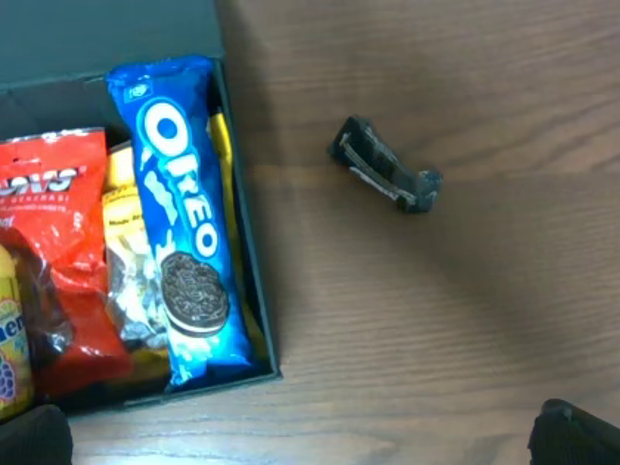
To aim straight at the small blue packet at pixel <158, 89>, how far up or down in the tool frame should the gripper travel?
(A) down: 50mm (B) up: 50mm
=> B
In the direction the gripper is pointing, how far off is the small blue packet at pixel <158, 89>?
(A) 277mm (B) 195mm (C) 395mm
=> B
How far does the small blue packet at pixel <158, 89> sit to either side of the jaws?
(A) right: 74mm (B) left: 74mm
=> B
